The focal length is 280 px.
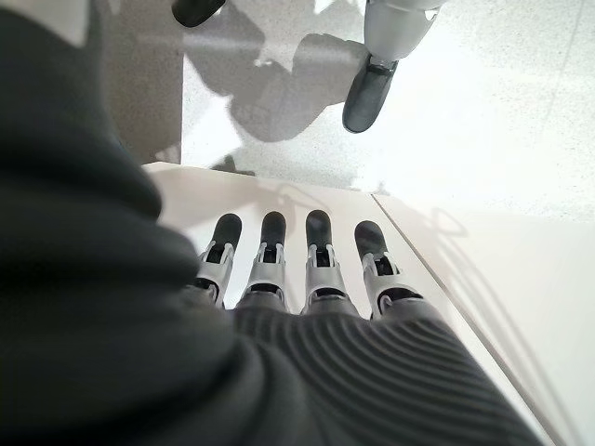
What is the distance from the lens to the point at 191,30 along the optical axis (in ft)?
1.77

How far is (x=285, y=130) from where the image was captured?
22.26 inches

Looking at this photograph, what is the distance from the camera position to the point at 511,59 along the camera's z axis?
1.594 feet

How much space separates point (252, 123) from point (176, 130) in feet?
0.56

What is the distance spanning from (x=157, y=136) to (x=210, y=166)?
0.13 metres

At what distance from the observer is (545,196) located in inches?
21.01

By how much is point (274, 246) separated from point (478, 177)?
591 mm

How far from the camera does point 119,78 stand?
0.59 m

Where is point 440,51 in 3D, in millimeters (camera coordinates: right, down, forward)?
(302, -315, 500)

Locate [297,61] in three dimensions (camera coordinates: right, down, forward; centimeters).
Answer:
(4.6, -30.8, 52.1)

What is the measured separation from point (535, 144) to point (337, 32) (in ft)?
1.39

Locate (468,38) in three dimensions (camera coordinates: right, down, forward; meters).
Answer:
(0.346, -0.333, 0.487)

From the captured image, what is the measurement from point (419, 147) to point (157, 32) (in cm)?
56.9

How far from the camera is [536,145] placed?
51.5 centimetres

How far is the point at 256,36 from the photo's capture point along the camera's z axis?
523 millimetres

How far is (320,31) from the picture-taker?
50.2cm

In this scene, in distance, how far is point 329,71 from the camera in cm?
51.7

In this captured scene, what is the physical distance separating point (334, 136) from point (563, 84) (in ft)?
1.36
